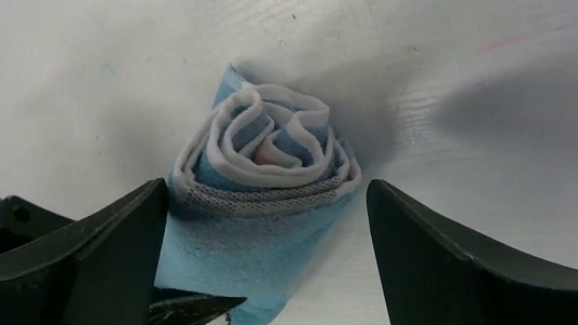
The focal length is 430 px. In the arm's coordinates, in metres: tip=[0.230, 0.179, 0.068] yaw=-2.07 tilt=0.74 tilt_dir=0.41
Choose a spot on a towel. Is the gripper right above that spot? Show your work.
Towel: at (265, 176)
Spot straight below the gripper: (266, 190)
Offset right in the picture: about 0.003 m
Offset up in the picture: about 0.009 m
Picture right, in the arm's axes = (cos(yaw), sin(yaw)) = (cos(-2.07), sin(-2.07)) = (-0.479, -0.878)
Picture up, in the arm's axes = (-sin(yaw), cos(yaw)) = (0.878, -0.479)
Move = offset right * picture right + offset up * picture up = 0.003 * (-0.479, -0.878) + 0.009 * (0.878, -0.479) = (0.006, -0.007) m
New position = tip + move = (0.230, 0.179) + (0.006, -0.007) = (0.236, 0.172) m
Distance to move = sqrt(0.006^2 + (-0.007)^2) = 0.009 m
Lined up (within 0.02 m)? 0.009 < 0.02, so yes
